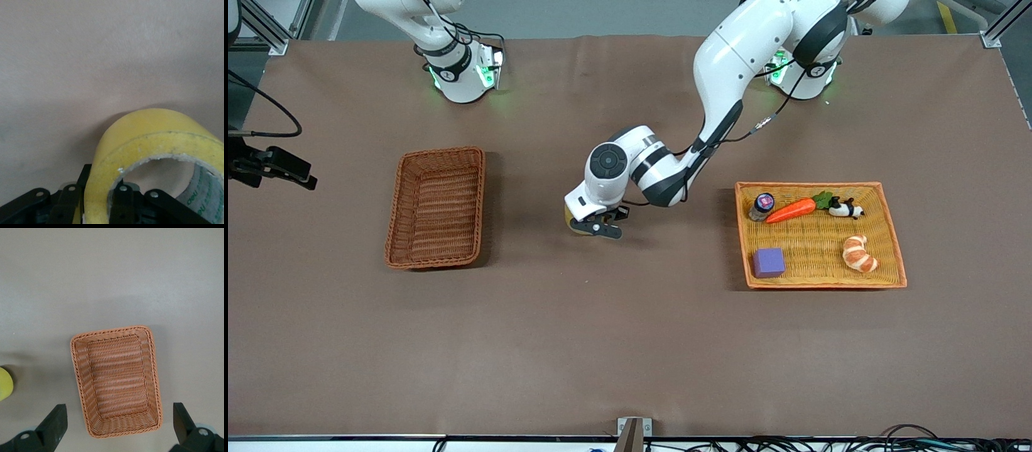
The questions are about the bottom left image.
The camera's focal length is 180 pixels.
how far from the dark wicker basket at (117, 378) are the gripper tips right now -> 43.5 centimetres.
